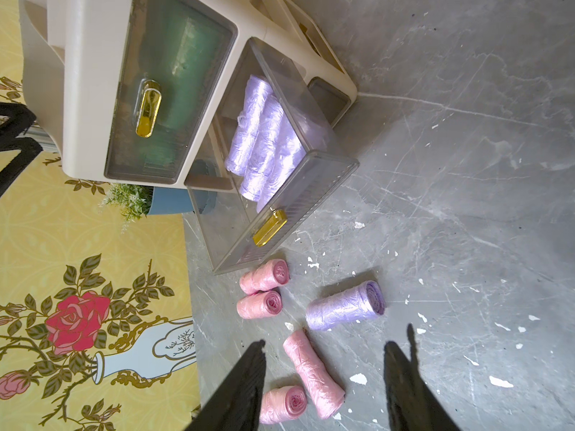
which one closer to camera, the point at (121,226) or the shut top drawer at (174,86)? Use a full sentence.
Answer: Looking at the point at (121,226) and the shut top drawer at (174,86), what sits nearer the lens is the shut top drawer at (174,86).
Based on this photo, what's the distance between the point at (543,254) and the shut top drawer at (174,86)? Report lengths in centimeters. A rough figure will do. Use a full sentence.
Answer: A string stretched from the point at (543,254) to the shut top drawer at (174,86) would measure 34 centimeters.
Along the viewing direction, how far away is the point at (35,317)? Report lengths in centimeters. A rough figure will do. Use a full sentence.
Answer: Seen from the camera, the point at (35,317) lies at a depth of 60 centimeters.
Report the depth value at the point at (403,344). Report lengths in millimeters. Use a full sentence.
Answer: From the viewpoint of this photo, the point at (403,344) is 255 millimeters away.
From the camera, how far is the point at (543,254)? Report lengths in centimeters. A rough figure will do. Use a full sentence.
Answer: The z-distance from the camera to the point at (543,254) is 17 centimeters.
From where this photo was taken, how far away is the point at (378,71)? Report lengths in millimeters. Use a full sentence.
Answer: From the lens, the point at (378,71) is about 283 millimeters away.
